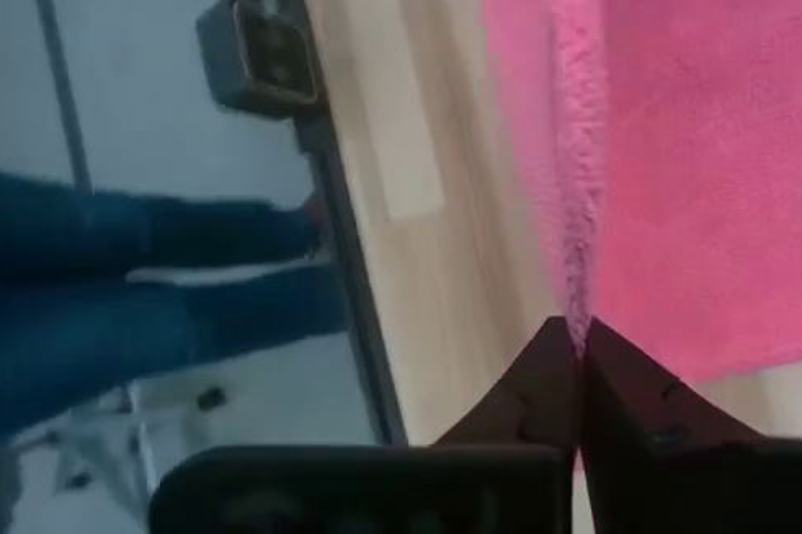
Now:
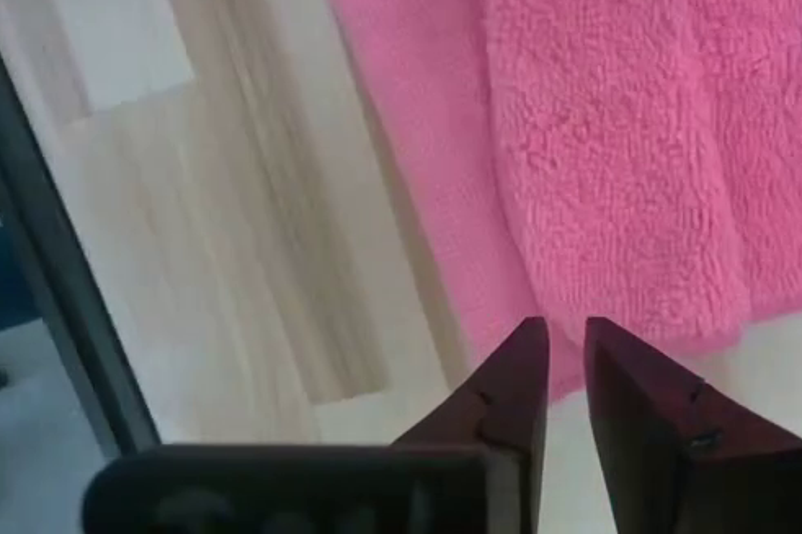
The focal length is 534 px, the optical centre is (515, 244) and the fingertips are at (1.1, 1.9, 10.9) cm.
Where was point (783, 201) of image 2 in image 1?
[788, 289]
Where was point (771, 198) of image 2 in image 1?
[780, 287]
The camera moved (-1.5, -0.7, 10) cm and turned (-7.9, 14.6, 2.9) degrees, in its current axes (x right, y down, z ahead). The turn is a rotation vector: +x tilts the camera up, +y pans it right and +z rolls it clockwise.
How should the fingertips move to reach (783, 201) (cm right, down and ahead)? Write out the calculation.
In image 1: (788, 289)
Lens distortion: small
Corrected for the turn = (788, 289) rotated by (7.9, -14.6, -2.9) degrees = (633, 205)
Shift in x = 633 - 783 = -150 px
Pixels from centre = 633 - 515 = 118 px
Depth = (focal length × move right - pixels from centre × move ahead) / shift = (534 × (-1.5) - 118 × 10) / (-150) = (-801 - 1180) / (-150) = -1981 / (-150) = 13.2 cm
Right of the camera = (x - centre x) × depth / focal length = (783 - 515) × 13.2 / 534 = 6.6 cm
Down from the camera = (y - centre y) × depth / focal length = (201 - 244) × 13.2 / 534 = -1.1 cm
Offset = (right, down, depth) - fingertips = (6.6, -1.1, 13.2) - (1.1, 1.9, 10.9) = (5.5, -3.0, 2.3) cm
Between the fingers? no
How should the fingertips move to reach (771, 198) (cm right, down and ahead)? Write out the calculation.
In image 1: (780, 287)
Lens distortion: small
Corrected for the turn = (780, 287) rotated by (7.9, -14.6, -2.9) degrees = (626, 203)
Shift in x = 626 - 771 = -145 px
Pixels from centre = 626 - 515 = 111 px
Depth = (focal length × move right - pixels from centre × move ahead) / shift = (534 × (-1.5) - 111 × 10) / (-145) = (-801 - 1110) / (-145) = -1911 / (-145) = 13.2 cm
Right of the camera = (x - centre x) × depth / focal length = (771 - 515) × 13.2 / 534 = 6.3 cm
Down from the camera = (y - centre y) × depth / focal length = (198 - 244) × 13.2 / 534 = -1.1 cm
Offset = (right, down, depth) - fingertips = (6.3, -1.1, 13.2) - (1.1, 1.9, 10.9) = (5.2, -3.0, 2.3) cm
Between the fingers? no
